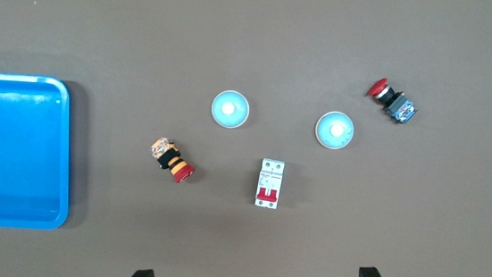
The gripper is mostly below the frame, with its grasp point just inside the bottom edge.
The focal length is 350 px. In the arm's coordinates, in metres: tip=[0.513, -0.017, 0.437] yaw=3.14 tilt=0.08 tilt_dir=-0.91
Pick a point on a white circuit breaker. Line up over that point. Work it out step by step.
White circuit breaker: at (272, 169)
Where the gripper would land: (282, 171)
Gap right in the picture: about -0.015 m
Gap up in the picture: about 0.005 m
Picture right, in the arm's axes = (cos(yaw), sin(yaw)) = (cos(3.14), sin(3.14)) = (-1.000, 0.002)
Picture up, in the arm's axes = (-sin(yaw), cos(yaw)) = (-0.002, -1.000)
Move = gap right * picture right + gap up * picture up = -0.015 * (-1.000, 0.002) + 0.005 * (-0.002, -1.000) = (0.015, -0.005) m
Goal = tip + move = (0.513, -0.017) + (0.015, -0.005) = (0.528, -0.022) m
Length of the move = sqrt(0.015^2 + (-0.005)^2) = 0.016 m
Lined up before the move (within 0.02 m)? 0.016 < 0.02, so yes
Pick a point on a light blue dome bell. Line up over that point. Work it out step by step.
Light blue dome bell: at (230, 107)
Where the gripper would land: (282, 171)
Gap right in the picture: about -0.082 m
Gap up in the picture: about 0.105 m
Picture right, in the arm's axes = (cos(yaw), sin(yaw)) = (cos(3.14), sin(3.14)) = (-1.000, 0.002)
Picture up, in the arm's axes = (-sin(yaw), cos(yaw)) = (-0.002, -1.000)
Move = gap right * picture right + gap up * picture up = -0.082 * (-1.000, 0.002) + 0.105 * (-0.002, -1.000) = (0.082, -0.105) m
Goal = tip + move = (0.513, -0.017) + (0.082, -0.105) = (0.595, -0.122) m
Length of the move = sqrt(0.082^2 + (-0.105)^2) = 0.133 m
Lined up before the move (within 0.02 m)? 0.133 >= 0.02, so no
